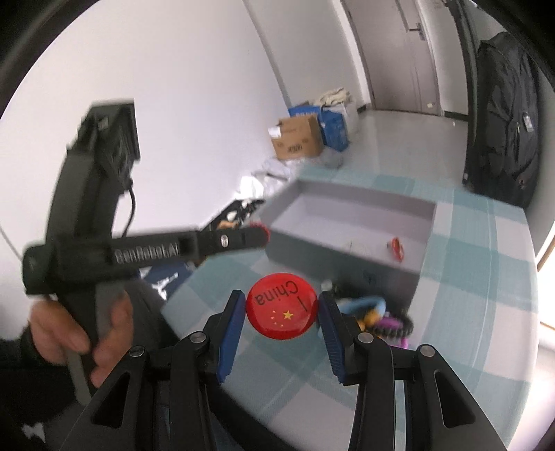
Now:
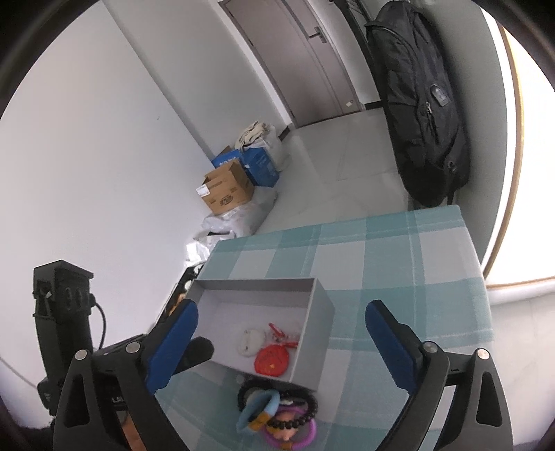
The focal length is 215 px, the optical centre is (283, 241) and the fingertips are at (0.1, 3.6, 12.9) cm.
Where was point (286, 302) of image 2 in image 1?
[390, 226]
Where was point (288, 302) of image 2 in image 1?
[392, 227]
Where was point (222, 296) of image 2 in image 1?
[314, 207]
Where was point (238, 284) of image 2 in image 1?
[340, 192]
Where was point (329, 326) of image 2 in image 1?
[423, 258]
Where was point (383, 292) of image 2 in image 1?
[466, 245]
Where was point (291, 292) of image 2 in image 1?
[400, 215]
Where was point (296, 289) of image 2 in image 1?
[408, 212]
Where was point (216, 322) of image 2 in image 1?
[302, 231]
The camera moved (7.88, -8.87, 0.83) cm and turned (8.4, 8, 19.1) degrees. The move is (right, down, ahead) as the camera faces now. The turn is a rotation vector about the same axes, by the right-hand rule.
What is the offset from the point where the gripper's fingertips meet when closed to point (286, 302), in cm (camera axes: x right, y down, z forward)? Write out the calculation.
In image 1: (390, 226)
Lens distortion: too large to triangulate
Depth ≈ 24.2 cm
Right of the camera ≈ 0.4 cm
Down from the camera ≈ 7.1 cm
From the fingertips = (right, down, depth) - fingertips = (0.4, 7.1, 24.2) - (0.1, 3.6, 12.9) = (0.3, 3.5, 11.3) cm
Between the fingers? no
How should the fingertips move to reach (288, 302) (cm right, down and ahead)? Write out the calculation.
In image 1: (392, 227)
Lens distortion: too large to triangulate
Depth ≈ 24.2 cm
Right of the camera ≈ 0.6 cm
Down from the camera ≈ 7.1 cm
From the fingertips = (right, down, depth) - fingertips = (0.6, 7.1, 24.2) - (0.1, 3.6, 12.9) = (0.5, 3.5, 11.3) cm
Between the fingers? no
